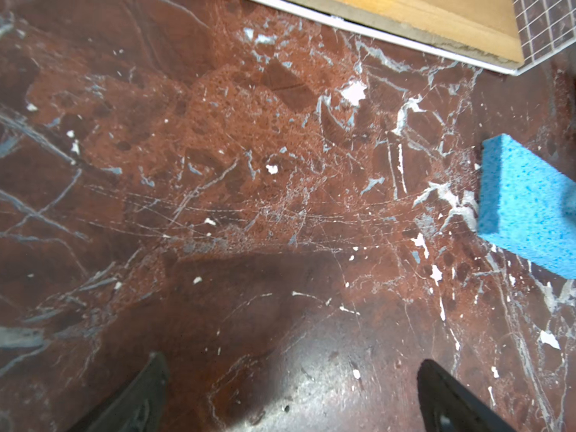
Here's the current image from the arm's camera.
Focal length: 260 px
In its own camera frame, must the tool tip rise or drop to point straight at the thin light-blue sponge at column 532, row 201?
up

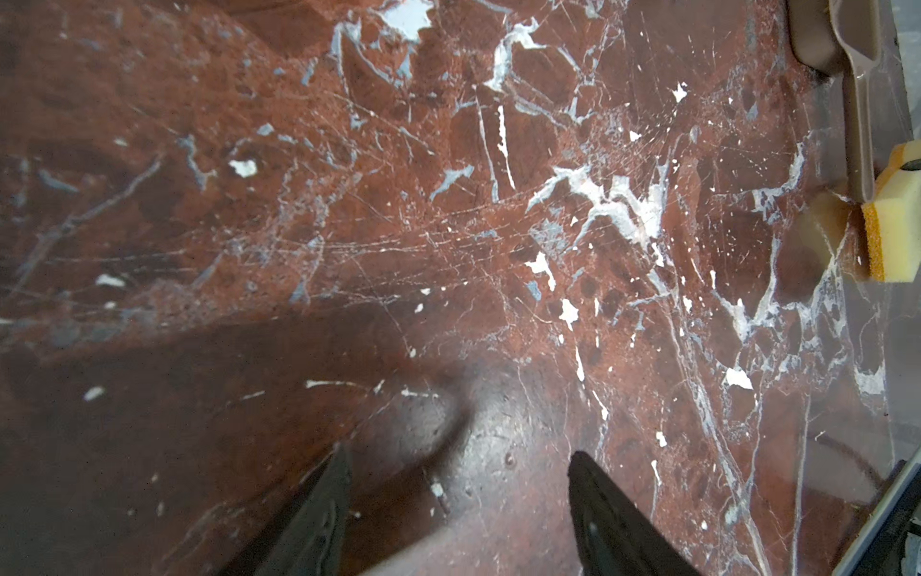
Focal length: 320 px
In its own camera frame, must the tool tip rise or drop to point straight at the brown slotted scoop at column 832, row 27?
up

